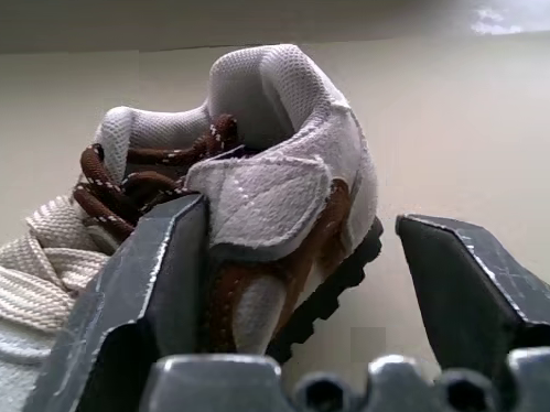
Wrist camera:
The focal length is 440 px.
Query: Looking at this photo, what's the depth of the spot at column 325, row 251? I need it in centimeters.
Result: 10.1
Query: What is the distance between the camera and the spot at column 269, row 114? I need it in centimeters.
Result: 12.3
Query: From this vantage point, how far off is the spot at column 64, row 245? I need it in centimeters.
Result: 10.4
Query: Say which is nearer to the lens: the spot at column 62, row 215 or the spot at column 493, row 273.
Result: spot at column 493, row 273
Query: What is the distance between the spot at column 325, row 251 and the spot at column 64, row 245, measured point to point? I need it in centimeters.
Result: 6.2
